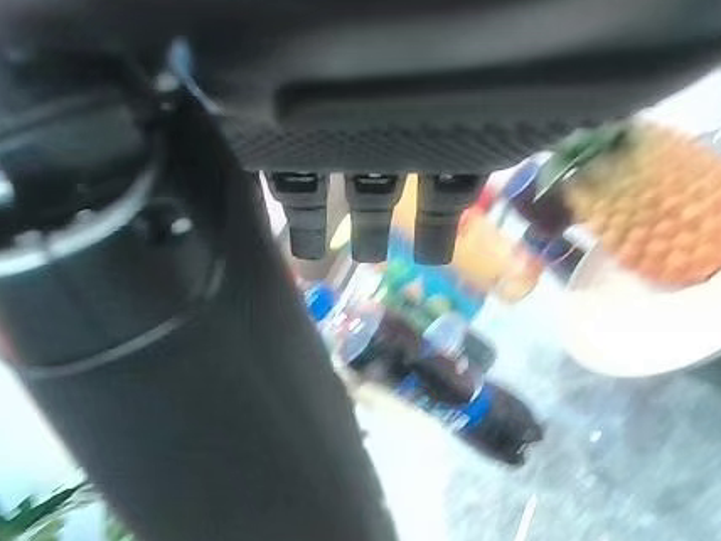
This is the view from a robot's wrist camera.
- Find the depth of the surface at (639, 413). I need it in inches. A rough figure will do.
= 16
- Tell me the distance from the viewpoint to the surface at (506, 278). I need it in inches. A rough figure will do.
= 22
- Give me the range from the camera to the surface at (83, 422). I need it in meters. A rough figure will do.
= 0.06
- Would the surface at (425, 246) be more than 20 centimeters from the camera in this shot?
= no
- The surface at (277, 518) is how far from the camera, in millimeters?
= 80
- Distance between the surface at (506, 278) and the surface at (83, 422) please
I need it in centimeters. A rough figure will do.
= 53
